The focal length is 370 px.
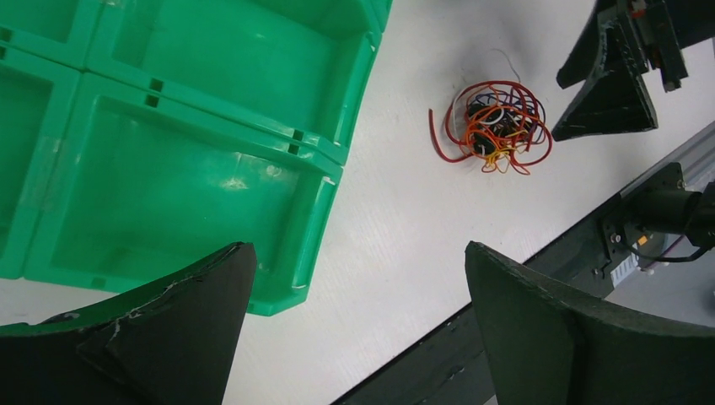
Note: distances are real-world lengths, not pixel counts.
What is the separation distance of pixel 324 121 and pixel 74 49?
0.17m

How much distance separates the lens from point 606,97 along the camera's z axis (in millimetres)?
291

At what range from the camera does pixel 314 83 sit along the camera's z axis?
1.072 ft

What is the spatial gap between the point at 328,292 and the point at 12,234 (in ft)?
0.77

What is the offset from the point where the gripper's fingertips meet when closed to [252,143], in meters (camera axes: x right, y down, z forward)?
(-0.070, -0.059, 0.090)

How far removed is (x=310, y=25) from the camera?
1.024 feet

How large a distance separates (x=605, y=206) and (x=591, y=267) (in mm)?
89

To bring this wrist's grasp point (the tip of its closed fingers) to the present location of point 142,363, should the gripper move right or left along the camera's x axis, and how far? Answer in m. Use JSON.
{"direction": "left", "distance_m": 0.044}

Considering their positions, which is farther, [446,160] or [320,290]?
[446,160]

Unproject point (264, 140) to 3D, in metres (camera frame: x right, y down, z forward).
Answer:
(-0.064, -0.043, 0.240)

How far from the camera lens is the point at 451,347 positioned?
1.389 feet

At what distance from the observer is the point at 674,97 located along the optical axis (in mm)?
547

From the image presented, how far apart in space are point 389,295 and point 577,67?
12.04 inches

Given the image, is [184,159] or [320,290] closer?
[184,159]

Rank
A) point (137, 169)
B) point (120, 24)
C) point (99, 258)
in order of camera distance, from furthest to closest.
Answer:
point (137, 169) > point (99, 258) > point (120, 24)

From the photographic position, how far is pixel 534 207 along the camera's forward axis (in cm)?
45.4

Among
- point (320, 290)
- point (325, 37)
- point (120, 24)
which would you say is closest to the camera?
point (120, 24)

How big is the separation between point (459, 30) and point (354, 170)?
0.623 feet

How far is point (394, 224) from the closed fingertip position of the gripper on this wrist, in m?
0.23

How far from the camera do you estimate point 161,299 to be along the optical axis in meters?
0.09

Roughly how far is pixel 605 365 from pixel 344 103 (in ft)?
0.87

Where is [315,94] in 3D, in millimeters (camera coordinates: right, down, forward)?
(-42, -99, 328)

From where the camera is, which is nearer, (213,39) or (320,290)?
(213,39)

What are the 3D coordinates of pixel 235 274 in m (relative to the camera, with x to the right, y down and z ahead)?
(-0.045, 0.024, 0.129)

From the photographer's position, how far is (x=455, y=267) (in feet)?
1.36

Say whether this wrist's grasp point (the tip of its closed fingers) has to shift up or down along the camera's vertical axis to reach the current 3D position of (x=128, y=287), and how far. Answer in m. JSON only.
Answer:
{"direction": "down", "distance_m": 0.030}

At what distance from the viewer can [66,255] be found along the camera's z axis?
212 millimetres
